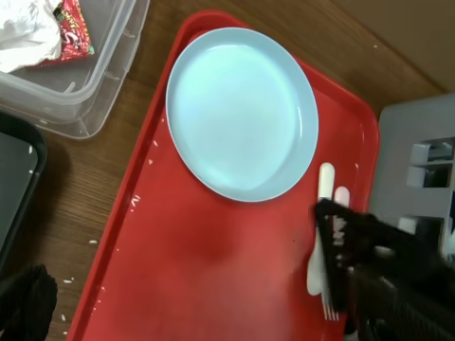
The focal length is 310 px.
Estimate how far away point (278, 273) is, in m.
0.345
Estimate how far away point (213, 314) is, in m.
0.310
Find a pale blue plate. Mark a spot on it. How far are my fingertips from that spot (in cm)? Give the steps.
Where the fingertips would meet: pixel (199, 280), depth ≈ 9.5 cm
Pale blue plate: pixel (243, 110), depth ≈ 34.2 cm
Ahead = object depth - fingertip depth = 34.2 - 9.5 = 24.7 cm
Right of the fingertips ≈ 4.6 cm
Down from the fingertips ≈ -10.2 cm
Straight-line distance = √(ahead² + right² + down²) = √(24.7² + 4.6² + (-10.2)²) = 27.1 cm
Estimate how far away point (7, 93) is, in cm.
24.6
